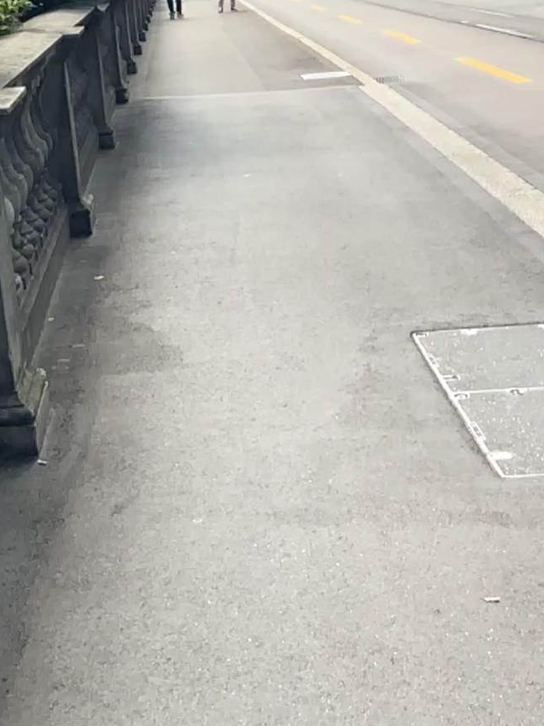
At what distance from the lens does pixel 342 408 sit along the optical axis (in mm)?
4046

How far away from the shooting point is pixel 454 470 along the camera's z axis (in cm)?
360

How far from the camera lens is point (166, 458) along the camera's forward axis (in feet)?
12.3

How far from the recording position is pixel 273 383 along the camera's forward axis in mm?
4261

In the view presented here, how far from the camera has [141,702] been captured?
8.61 feet

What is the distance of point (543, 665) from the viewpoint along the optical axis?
2.71 meters

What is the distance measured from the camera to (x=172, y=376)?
4350 millimetres

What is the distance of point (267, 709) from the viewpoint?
2.59 m

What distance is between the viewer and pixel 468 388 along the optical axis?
4.11m
